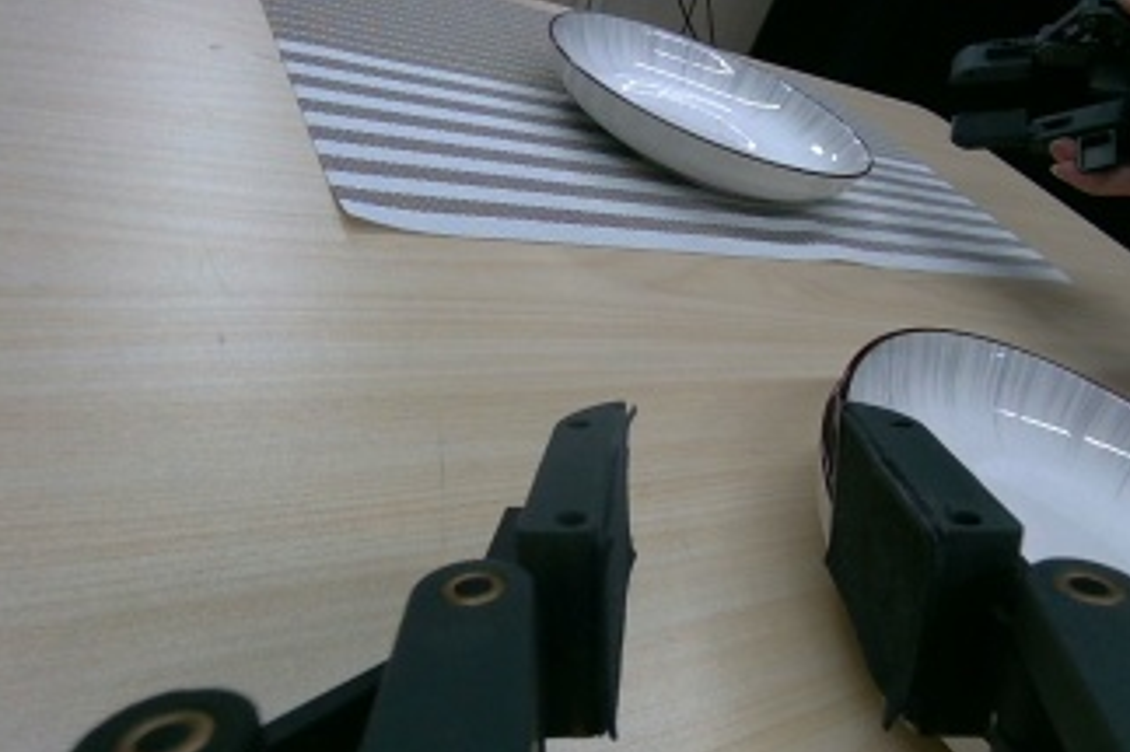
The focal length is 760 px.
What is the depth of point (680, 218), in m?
0.333
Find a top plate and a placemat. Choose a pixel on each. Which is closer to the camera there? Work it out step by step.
Top plate: pixel (697, 110), depth: about 44.6 cm
Placemat: pixel (460, 148), depth: about 30.5 cm
Comparison: 30.5 < 44.6
Closer to the camera: placemat
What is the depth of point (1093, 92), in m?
0.388
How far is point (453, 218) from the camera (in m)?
0.263
